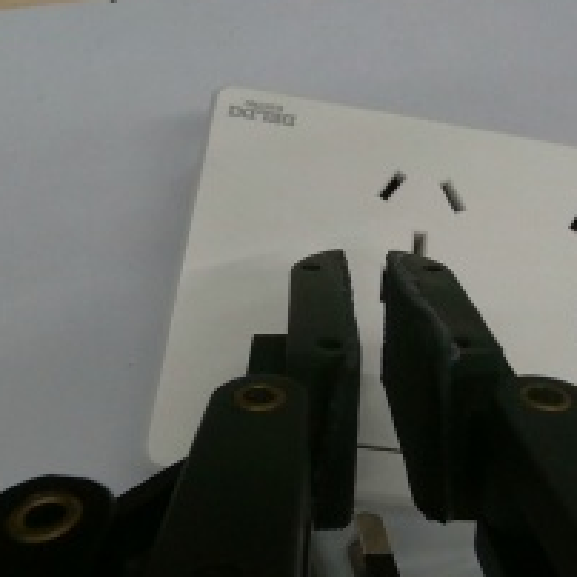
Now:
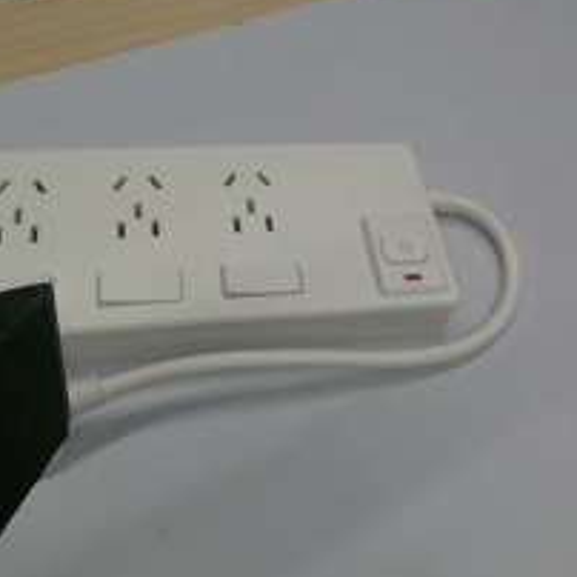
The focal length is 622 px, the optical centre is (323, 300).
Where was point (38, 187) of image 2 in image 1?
[449, 198]
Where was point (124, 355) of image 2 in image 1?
hidden
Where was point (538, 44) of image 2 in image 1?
out of view
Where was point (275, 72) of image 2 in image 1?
out of view
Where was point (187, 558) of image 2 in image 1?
out of view
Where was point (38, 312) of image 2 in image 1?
on the gripper
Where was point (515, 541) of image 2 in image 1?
out of view
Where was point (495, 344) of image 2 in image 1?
out of view
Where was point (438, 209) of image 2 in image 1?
out of view
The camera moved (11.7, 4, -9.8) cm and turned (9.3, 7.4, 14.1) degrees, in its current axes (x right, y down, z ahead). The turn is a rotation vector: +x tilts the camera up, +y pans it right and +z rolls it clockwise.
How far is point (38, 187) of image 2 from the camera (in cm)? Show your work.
Match in image 1: (449, 198)
Lens distortion: small
Corrected for the turn = (449, 198) rotated by (-9.3, -7.4, -14.1) degrees = (351, 283)
Shift in x = 351 - 38 = 313 px
Pixels from centre = 351 - 323 = 28 px
Depth = (focal length * move right - pixels from centre * move ahead) / shift = (622 * 11.7 - 28 * (-9.8)) / 313 = (7277.4 - (-274.4)) / 313 = 7551.8 / 313 = 24.1 cm
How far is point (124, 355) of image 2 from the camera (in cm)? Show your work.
Match in image 1: hidden, so can't triangulate
Depth by eye ~ 22.5 cm
